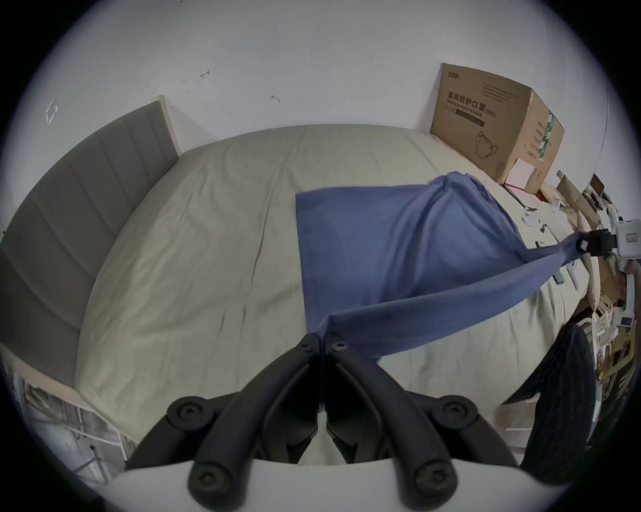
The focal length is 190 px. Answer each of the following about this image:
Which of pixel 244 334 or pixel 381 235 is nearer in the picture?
pixel 244 334

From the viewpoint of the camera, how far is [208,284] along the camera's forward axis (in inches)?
10.57

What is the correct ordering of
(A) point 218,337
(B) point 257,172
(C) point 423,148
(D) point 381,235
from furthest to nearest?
1. (C) point 423,148
2. (B) point 257,172
3. (D) point 381,235
4. (A) point 218,337

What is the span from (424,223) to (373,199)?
0.392ft

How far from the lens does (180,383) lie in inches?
6.79

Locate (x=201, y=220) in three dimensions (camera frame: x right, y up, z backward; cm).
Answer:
(-26.4, 8.1, -36.2)

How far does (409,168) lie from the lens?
20.10 inches

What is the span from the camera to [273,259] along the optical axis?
29.7cm

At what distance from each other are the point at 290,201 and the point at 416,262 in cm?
27.5

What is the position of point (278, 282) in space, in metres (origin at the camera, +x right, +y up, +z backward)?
(-0.062, -0.038, -0.273)

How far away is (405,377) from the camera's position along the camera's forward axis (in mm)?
190

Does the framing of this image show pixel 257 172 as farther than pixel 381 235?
Yes

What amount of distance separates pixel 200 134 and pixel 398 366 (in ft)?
4.127

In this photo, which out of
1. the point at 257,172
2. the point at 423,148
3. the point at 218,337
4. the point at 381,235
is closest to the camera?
the point at 218,337

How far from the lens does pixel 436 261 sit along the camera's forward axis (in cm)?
29.1

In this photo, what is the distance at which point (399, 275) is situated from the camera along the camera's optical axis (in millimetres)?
280

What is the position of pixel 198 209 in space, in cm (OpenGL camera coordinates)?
(-29.3, 11.3, -38.5)

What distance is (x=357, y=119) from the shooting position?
0.859 metres

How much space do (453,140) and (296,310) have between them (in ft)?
3.844

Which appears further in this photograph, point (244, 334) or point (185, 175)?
point (185, 175)

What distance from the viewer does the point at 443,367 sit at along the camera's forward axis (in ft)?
0.625

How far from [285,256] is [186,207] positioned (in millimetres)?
325

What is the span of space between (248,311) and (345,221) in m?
0.227
